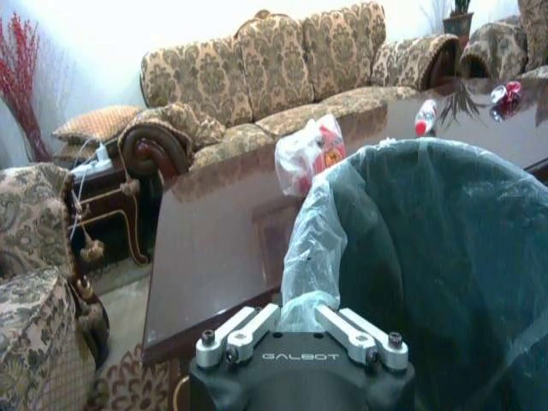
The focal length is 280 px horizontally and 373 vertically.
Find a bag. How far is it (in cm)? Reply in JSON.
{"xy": [307, 155], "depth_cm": 74.9}
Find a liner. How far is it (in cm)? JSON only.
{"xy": [428, 258], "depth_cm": 28.0}
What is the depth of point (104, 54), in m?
2.202
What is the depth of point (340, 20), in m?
2.387
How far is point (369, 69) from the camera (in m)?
2.493
